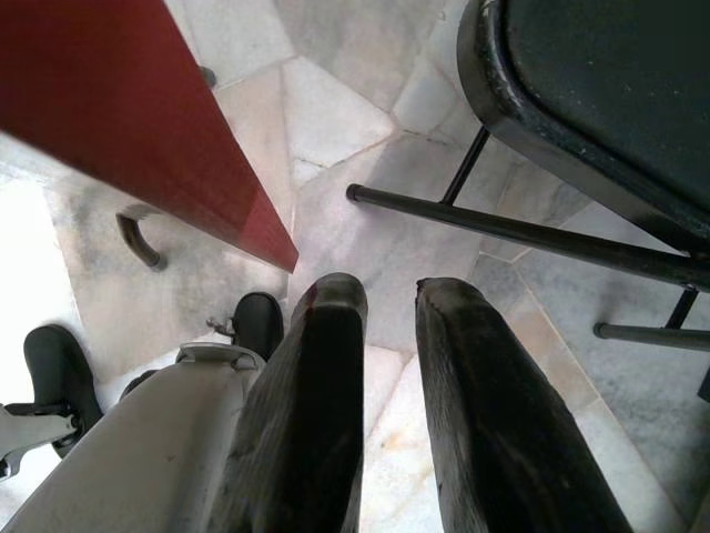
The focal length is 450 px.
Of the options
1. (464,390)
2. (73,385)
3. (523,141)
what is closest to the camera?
(464,390)

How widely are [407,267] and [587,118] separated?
1.406ft

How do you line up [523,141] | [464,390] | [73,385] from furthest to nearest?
[73,385] → [523,141] → [464,390]

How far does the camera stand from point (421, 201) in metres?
0.511

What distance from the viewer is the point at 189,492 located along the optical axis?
0.163 meters

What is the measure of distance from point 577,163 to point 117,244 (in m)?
0.596

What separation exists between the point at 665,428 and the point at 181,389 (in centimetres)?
75.8

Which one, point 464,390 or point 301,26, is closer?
point 464,390

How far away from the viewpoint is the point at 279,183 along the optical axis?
25.34 inches

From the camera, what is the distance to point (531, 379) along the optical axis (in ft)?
0.212

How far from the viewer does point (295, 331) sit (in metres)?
0.074

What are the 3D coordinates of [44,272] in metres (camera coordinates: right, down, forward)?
(-0.432, 0.024, 0.604)

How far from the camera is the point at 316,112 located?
2.124 ft

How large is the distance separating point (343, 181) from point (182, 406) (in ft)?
1.570

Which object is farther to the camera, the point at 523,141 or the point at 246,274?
the point at 246,274

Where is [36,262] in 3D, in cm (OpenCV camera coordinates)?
(-44.4, 1.0, 60.4)

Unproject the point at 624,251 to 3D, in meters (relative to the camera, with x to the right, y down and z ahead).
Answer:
(0.170, -0.003, 0.286)

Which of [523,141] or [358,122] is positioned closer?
[523,141]

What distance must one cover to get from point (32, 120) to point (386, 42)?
659 mm

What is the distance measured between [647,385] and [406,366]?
37.9 centimetres

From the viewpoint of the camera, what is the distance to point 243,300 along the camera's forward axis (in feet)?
2.036

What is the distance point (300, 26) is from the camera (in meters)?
0.645

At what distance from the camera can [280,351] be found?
0.241 ft
